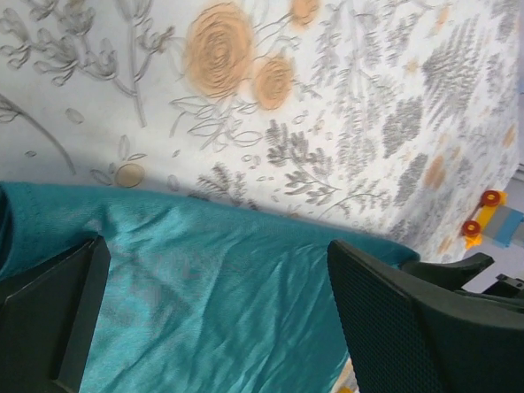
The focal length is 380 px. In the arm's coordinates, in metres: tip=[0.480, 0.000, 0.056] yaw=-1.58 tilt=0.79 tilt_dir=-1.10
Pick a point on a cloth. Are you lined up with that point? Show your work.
Cloth: at (219, 324)
Going straight down, the gripper lands at: (165, 207)
Offset right in the image ≈ 0.040 m
Offset up in the image ≈ -0.114 m
Image right, in the arm's axes = (cos(yaw), sin(yaw)) = (cos(-1.58), sin(-1.58)) = (-0.009, -1.000)
Image up, in the arm's axes = (-sin(yaw), cos(yaw)) = (1.000, -0.009)
Move = offset right * image right + offset up * image up = 0.040 * (-0.009, -1.000) + (-0.114) * (1.000, -0.009) = (-0.114, -0.039) m
Goal = tip + move = (0.480, 0.000) + (-0.114, -0.039) = (0.366, -0.039) m
Distance to move = sqrt((-0.114)^2 + (-0.039)^2) = 0.120 m
Lined up (within 0.02 m)? 0.120 >= 0.02, so no
